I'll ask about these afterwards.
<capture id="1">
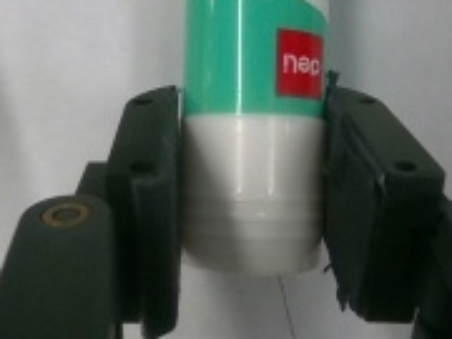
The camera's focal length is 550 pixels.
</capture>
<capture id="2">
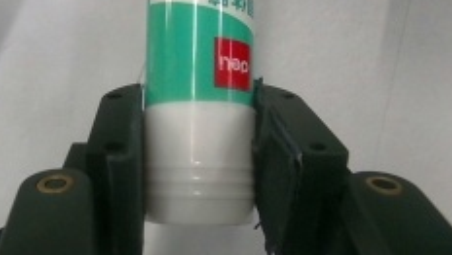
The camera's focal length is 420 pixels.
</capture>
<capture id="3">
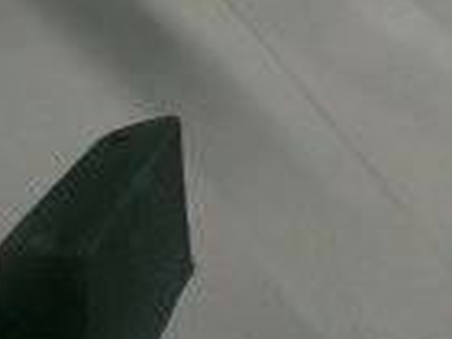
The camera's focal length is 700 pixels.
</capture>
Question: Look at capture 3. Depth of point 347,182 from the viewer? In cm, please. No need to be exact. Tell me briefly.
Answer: Estimated at 18 centimeters.

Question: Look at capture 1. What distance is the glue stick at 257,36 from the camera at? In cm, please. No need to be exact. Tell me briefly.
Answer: Looks like 8 centimeters.

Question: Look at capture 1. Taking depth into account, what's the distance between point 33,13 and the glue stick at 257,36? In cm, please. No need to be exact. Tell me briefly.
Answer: About 7 centimeters apart.

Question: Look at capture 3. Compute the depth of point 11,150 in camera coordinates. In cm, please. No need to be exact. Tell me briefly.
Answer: 17 centimeters, roughly.

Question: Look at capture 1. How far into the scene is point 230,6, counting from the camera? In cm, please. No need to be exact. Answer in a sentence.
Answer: Its depth is about 8 centimeters.

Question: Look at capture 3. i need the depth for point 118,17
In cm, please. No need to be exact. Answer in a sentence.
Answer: Point 118,17 sits about 20 centimeters away.

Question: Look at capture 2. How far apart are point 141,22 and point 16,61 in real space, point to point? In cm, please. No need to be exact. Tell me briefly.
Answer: Looks like 5 centimeters.

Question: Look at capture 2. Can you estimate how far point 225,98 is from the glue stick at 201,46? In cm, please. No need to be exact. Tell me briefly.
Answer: ~1 centimeter

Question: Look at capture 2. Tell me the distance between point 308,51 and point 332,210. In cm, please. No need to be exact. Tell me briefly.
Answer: About 11 centimeters.

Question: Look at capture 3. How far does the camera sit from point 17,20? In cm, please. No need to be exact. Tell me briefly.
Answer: Roughly 19 centimeters from the viewpoint.

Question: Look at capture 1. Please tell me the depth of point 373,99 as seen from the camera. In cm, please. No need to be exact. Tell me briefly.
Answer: About 9 centimeters from the camera.

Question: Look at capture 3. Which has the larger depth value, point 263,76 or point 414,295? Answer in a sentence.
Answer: It's point 263,76.

